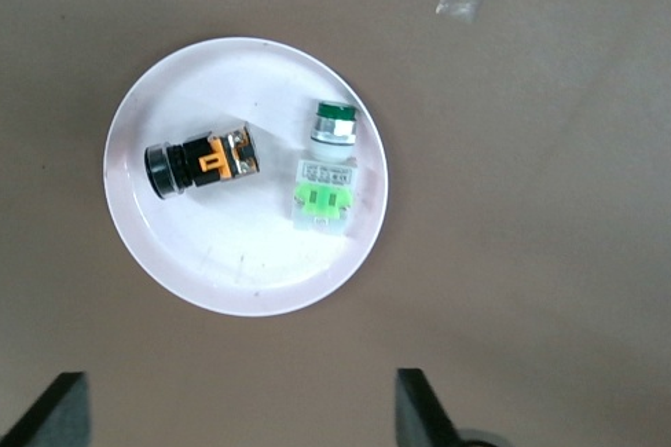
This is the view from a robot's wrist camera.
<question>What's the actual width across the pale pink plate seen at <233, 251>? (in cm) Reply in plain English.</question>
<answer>Maybe 18.7 centimetres.</answer>
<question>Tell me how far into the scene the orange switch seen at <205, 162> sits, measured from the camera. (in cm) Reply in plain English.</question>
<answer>32.3 centimetres or so.</answer>
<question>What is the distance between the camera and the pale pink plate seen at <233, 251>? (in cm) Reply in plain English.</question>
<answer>Roughly 37.5 centimetres.</answer>
